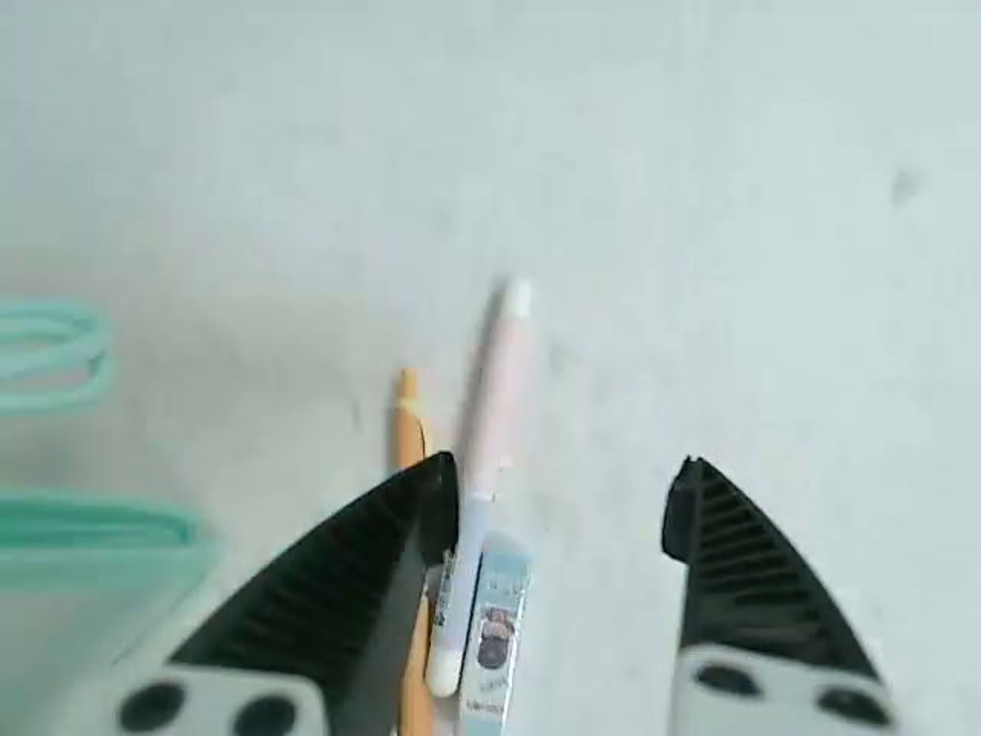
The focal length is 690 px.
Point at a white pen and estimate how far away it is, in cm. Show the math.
Location: (509, 351)
Edge pixels: (435, 695), (524, 282)
Apparent span = sqrt((524 - 435)^2 + (695 - 282)^2) = 422 px
True span: about 14.4 cm
Distance from the camera = focal length * true span / apparent span = 690 * 14.4 / 422 = 23.5 cm
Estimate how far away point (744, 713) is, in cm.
7.2
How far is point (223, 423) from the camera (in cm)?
23.9
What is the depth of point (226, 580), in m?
0.230
